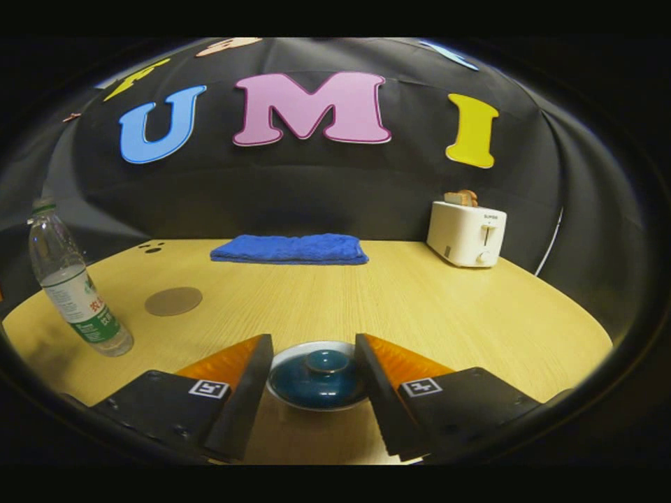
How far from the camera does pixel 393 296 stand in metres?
0.323

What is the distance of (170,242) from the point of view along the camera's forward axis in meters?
0.543

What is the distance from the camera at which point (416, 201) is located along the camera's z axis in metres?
0.554

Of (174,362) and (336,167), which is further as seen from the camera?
(336,167)

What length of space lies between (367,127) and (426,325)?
0.493m

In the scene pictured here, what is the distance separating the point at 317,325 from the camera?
24.5cm

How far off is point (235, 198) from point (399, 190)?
1.462 ft

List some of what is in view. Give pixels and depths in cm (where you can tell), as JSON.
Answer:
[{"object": "bottle", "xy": [73, 290]}, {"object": "brown round coaster", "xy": [173, 300], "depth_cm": 25.4}, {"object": "white toaster", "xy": [467, 232], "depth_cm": 40.8}, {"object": "folded blue towel", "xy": [290, 249], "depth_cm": 47.5}]

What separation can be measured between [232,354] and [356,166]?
517 mm

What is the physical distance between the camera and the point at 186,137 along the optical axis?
1.233 ft

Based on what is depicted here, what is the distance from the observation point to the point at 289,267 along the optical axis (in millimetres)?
415

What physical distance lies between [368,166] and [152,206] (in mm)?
698

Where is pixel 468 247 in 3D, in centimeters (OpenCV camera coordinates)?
(31.5, -1.8, 41.7)

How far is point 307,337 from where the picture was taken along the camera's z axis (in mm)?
221

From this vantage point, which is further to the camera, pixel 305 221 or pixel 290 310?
pixel 305 221

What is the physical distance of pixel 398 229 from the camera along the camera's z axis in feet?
1.979

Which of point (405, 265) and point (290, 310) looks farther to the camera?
point (405, 265)

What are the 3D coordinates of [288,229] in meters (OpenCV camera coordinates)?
(-0.131, -0.071, 0.585)
